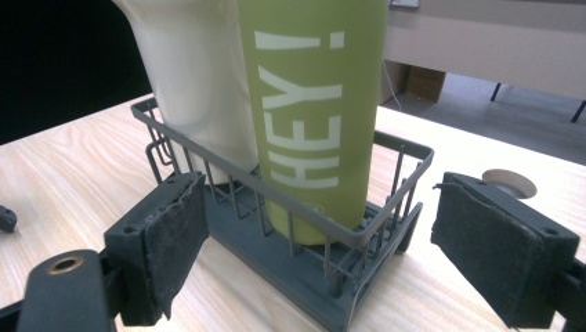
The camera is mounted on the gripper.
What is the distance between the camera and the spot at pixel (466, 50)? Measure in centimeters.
142.2
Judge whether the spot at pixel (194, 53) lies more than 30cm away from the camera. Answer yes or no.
No
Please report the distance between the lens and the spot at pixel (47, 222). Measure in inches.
11.6
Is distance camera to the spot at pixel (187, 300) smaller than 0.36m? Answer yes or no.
Yes
